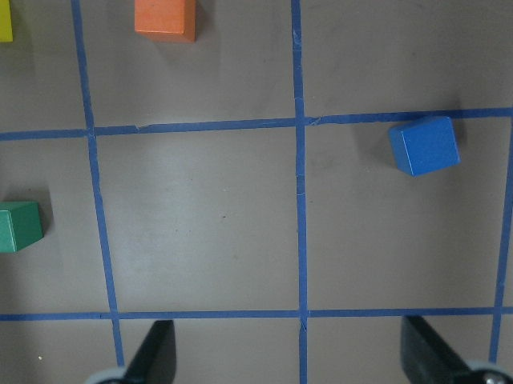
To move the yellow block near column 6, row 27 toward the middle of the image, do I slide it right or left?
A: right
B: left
A
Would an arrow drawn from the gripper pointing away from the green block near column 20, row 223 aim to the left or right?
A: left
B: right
B
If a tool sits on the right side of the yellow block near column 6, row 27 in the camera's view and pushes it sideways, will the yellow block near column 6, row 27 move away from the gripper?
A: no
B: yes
B
